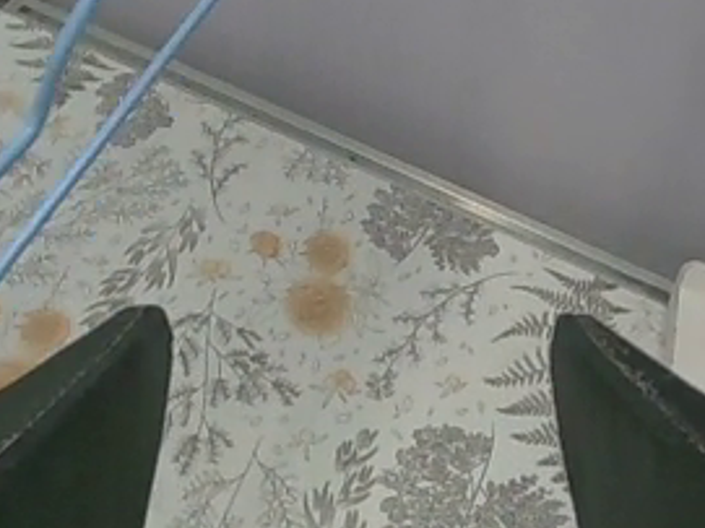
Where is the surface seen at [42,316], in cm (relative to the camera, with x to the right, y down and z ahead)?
(-18.1, 3.0, 60.2)

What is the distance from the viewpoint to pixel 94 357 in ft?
0.391

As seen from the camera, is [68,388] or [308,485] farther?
[308,485]

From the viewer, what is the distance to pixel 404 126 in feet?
2.352

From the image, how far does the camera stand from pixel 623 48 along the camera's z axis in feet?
1.933

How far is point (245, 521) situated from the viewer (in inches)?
21.59

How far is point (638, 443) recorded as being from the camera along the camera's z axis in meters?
0.103

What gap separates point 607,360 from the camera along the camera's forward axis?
11.8 cm

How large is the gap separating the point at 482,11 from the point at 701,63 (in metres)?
0.133

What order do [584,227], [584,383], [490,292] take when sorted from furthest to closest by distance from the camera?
[584,227]
[490,292]
[584,383]

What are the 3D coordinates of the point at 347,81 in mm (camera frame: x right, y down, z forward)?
(-3, -128, 711)

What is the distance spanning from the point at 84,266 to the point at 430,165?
0.257 meters

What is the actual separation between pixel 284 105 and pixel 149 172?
130mm

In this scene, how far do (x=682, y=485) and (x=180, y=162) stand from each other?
2.012 ft

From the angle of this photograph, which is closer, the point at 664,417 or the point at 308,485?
the point at 664,417

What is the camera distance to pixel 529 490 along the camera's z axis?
0.578 metres

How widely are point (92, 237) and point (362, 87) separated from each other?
0.697 ft

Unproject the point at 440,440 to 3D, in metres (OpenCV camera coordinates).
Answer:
(0.051, 0.100, 0.589)

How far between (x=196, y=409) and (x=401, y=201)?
0.201 metres

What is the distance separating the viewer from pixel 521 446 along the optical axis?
0.593m

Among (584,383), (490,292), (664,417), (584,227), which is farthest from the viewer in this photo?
(584,227)

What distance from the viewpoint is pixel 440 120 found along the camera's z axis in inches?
27.58

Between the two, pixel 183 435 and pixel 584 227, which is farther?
pixel 584 227
